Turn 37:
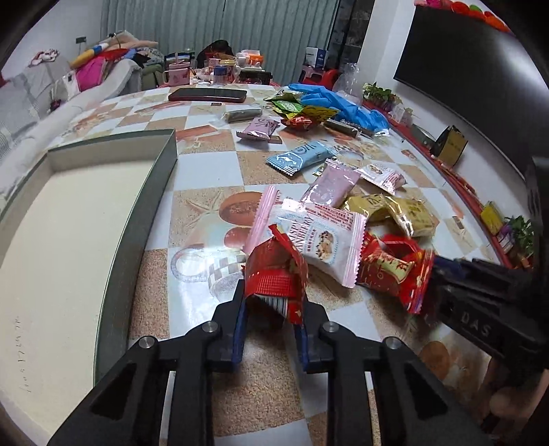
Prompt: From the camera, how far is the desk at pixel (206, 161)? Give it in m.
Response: 0.208 m

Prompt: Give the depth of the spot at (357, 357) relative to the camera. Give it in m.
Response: 0.060 m

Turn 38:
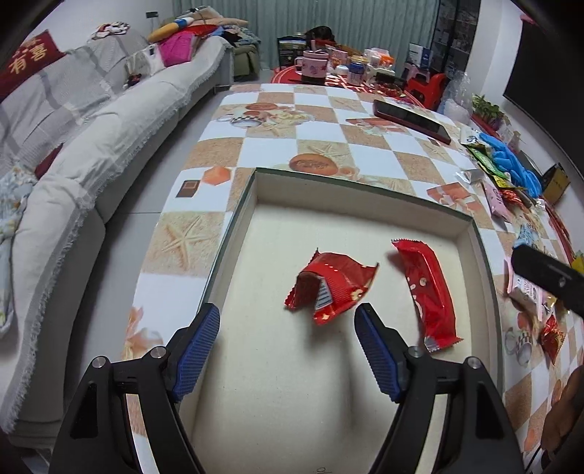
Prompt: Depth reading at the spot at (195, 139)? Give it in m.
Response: 1.196 m

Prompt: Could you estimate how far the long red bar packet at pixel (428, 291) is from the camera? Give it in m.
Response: 0.138 m

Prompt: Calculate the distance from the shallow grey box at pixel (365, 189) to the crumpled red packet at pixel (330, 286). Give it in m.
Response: 0.098 m

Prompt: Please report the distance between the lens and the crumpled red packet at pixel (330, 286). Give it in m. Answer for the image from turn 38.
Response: 0.111 m

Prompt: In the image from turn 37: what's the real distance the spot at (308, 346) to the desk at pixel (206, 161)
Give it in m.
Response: 0.200 m

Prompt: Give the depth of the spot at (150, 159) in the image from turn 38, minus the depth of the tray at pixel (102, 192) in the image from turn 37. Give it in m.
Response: 0.918 m

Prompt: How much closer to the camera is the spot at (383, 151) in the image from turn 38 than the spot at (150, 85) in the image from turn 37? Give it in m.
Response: 1.332 m

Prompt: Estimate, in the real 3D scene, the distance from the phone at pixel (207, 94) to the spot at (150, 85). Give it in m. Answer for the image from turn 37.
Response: 2.170 m

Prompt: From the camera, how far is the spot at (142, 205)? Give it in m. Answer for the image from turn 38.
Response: 0.895 m

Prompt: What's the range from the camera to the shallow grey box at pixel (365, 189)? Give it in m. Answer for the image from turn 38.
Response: 0.168 m

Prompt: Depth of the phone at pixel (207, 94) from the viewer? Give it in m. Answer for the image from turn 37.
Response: 0.347 m

